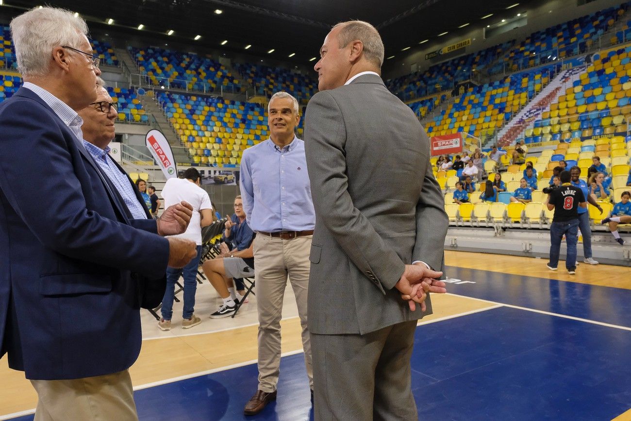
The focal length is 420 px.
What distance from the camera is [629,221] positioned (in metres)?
6.73

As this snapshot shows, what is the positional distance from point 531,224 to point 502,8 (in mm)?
12071

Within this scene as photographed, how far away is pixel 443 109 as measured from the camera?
1947 centimetres

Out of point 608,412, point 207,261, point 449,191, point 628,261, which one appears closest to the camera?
point 608,412

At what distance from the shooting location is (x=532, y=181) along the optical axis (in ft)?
31.8

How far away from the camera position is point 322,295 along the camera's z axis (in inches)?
54.0

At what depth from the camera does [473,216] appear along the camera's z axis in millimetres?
9711

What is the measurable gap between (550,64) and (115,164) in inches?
713

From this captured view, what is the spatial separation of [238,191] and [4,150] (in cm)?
1286

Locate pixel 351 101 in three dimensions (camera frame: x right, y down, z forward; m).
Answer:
(0.11, -0.35, 1.33)

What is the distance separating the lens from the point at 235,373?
3006 millimetres

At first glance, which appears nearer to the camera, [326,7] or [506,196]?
[506,196]

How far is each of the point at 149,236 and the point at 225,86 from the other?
20480 millimetres

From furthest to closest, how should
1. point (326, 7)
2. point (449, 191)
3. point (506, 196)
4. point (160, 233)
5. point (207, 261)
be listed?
1. point (326, 7)
2. point (449, 191)
3. point (506, 196)
4. point (207, 261)
5. point (160, 233)

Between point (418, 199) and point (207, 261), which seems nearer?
point (418, 199)

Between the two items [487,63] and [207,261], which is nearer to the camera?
[207,261]

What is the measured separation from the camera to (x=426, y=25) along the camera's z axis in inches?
695

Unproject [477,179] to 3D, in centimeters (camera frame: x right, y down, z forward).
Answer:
(464, -89, 1209)

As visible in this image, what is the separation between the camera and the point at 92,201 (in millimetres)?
1106

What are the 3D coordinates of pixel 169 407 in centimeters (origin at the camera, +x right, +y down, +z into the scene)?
(-87, 117, 250)

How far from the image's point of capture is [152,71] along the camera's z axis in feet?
62.2

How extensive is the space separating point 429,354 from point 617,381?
1.19 meters

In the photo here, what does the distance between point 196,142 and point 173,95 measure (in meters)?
2.95
